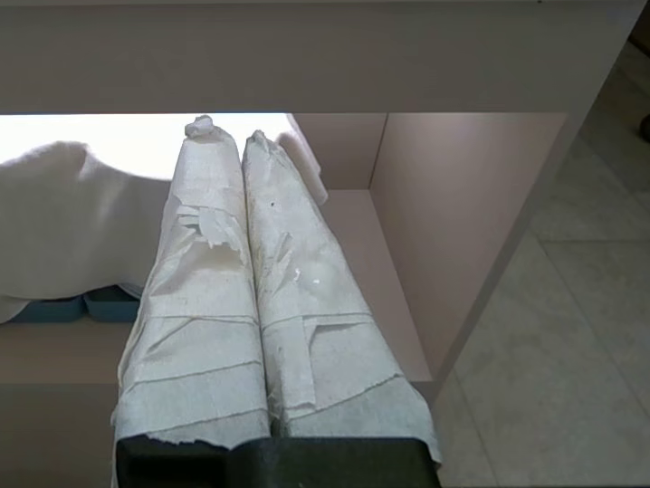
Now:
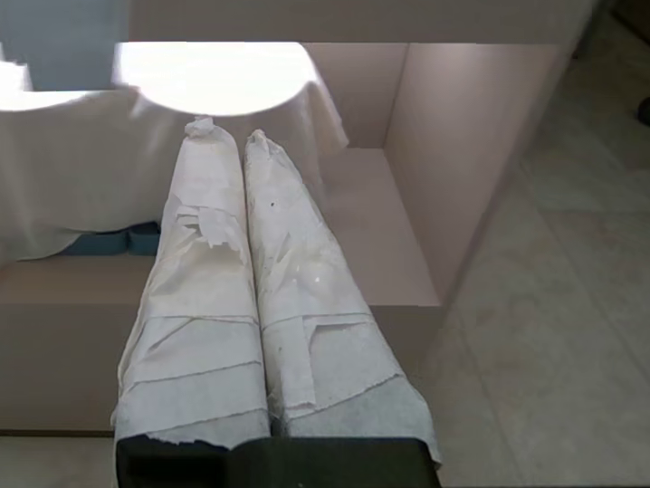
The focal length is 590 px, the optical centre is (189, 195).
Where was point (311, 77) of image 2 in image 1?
[287, 128]
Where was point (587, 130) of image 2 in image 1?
[588, 151]
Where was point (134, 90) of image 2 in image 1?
[81, 147]
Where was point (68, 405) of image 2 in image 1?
[27, 477]
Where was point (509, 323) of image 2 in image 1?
[508, 368]
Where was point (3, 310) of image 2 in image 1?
out of view
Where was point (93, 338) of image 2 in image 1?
[47, 415]
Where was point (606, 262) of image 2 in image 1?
[611, 297]
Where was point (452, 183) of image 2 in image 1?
[446, 247]
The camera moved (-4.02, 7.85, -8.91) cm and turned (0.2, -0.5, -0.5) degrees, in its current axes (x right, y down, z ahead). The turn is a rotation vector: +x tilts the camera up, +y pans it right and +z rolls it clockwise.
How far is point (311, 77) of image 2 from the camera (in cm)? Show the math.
Match in image 1: (287, 128)
Lens distortion: small
Corrected for the turn = (287, 128) rotated by (-0.2, 0.5, 0.5) degrees = (293, 131)
Disparity in y = 131 - 77 = 54 px
Pixels from centre = 131 - 195 = -64 px
Depth = (focal length * move down - pixels from centre * move ahead) / disparity = (590 * 7.85 - (-64) * (-8.91)) / 54 = (4631.5 - 570.24) / 54 = 4061.26 / 54 = 75.2 cm
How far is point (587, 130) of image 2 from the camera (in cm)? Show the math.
Match in image 1: (588, 151)
Lens distortion: small
Corrected for the turn = (588, 151) rotated by (-0.2, 0.5, 0.5) degrees = (596, 156)
Disparity in y = 156 - 130 = 26 px
Pixels from centre = 156 - 195 = -39 px
Depth = (focal length * move down - pixels from centre * move ahead) / disparity = (590 * 7.85 - (-39) * (-8.91)) / 26 = (4631.5 - 347.49) / 26 = 4284.01 / 26 = 164.8 cm
